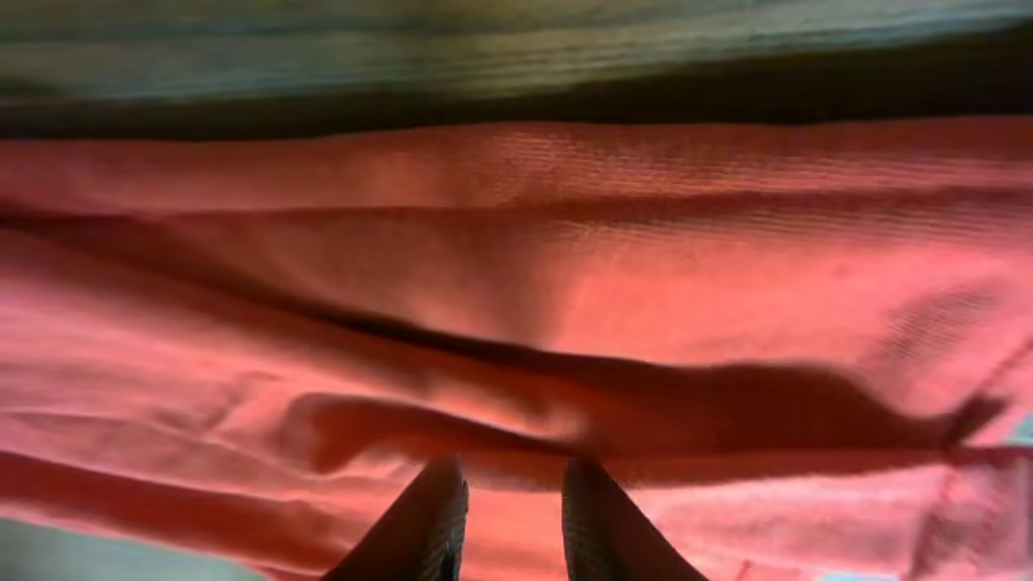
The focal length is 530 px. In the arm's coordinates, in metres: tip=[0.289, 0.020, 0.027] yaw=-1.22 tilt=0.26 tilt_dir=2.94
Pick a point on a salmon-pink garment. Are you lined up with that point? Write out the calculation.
Salmon-pink garment: pixel (707, 304)
Where the gripper would land: (523, 405)
Offset right in the picture ~ 0.031 m
Offset up in the picture ~ 0.028 m
Picture right, in the arm's axes = (cos(yaw), sin(yaw)) = (cos(-1.22), sin(-1.22)) = (0.344, -0.939)
Picture up, in the arm's axes = (-sin(yaw), cos(yaw)) = (0.939, 0.344)
Move = offset right * picture right + offset up * picture up = 0.031 * (0.344, -0.939) + 0.028 * (0.939, 0.344) = (0.037, -0.019) m
New position = tip + move = (0.289, 0.020) + (0.037, -0.019) = (0.326, 0.001) m
Distance to move = sqrt(0.037**2 + (-0.019)**2) = 0.042 m
Lined up (within 0.02 m)? 0.042 >= 0.02, so no
